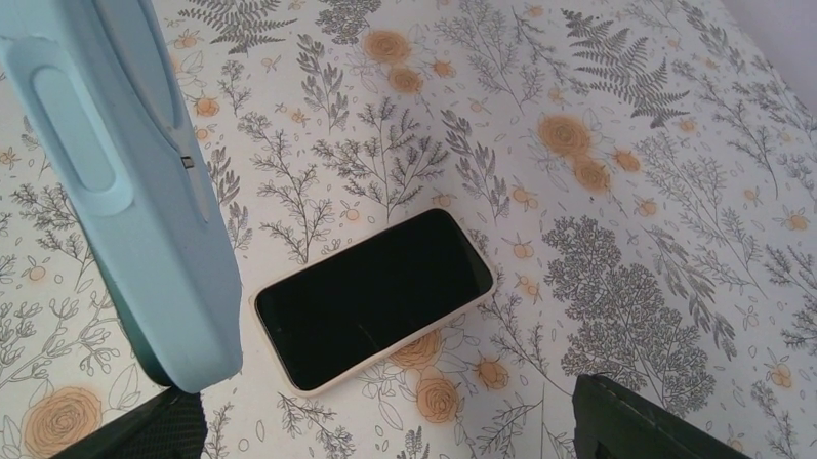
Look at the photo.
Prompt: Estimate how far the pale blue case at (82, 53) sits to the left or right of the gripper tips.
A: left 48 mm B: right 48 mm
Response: A

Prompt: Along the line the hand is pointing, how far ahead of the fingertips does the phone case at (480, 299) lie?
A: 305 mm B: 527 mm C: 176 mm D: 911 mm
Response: C

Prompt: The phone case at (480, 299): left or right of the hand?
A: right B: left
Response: A

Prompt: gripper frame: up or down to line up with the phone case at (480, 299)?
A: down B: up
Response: A

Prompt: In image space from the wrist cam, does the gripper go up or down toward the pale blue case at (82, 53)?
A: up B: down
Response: A

